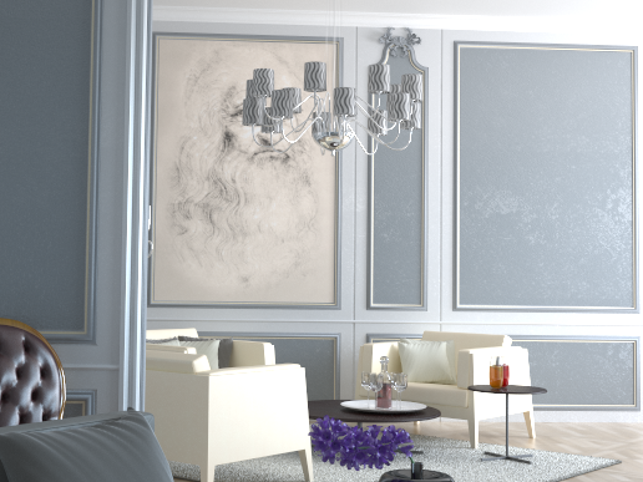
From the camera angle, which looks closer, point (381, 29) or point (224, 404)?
point (224, 404)

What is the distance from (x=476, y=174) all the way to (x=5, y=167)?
14.8 feet

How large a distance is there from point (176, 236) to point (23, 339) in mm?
3873

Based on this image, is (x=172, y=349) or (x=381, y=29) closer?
(x=172, y=349)

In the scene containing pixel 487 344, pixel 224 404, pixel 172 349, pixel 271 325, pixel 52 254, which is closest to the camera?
pixel 52 254

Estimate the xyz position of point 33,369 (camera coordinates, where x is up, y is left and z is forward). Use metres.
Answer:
(-0.40, 0.90, 3.43)

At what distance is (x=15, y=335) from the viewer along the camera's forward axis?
3429mm

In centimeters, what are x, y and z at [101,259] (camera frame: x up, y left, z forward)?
(-6, 74, 366)

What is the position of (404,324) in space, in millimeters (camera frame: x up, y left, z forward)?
(-559, -552, 7498)

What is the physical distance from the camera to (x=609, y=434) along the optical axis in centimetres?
711

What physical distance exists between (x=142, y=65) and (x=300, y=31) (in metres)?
3.87

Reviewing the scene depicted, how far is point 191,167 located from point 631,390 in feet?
11.0

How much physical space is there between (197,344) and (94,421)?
4.50 m

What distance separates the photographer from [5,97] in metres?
3.63

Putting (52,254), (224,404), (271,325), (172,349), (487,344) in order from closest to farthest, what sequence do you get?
(52,254) → (224,404) → (172,349) → (487,344) → (271,325)

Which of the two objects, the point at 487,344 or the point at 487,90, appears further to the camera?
the point at 487,90

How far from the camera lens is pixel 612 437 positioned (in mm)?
6953

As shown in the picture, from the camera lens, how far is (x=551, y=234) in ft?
25.1

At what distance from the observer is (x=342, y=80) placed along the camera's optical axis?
748cm

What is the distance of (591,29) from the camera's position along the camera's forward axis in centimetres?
772

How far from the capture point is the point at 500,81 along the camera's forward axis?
763 centimetres

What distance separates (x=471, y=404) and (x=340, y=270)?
151cm

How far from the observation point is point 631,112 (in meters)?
7.75
